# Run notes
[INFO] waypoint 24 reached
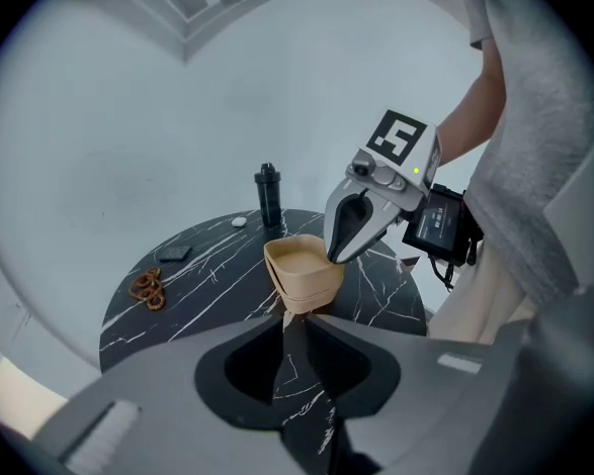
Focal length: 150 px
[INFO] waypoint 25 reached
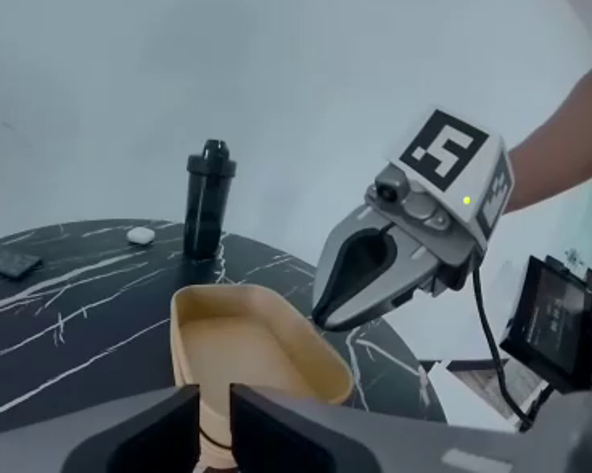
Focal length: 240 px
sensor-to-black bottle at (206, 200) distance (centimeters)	40.3
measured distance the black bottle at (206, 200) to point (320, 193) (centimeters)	52.8
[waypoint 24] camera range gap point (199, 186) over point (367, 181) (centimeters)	55.6
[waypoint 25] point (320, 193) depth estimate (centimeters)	86.7
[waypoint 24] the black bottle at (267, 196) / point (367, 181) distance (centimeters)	37.4
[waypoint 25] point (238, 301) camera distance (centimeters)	24.8
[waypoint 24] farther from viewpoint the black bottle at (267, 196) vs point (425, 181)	black bottle at (267, 196)
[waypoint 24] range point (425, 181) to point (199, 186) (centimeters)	92.9
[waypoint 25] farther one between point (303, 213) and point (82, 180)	point (303, 213)
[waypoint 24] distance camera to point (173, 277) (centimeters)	31.7
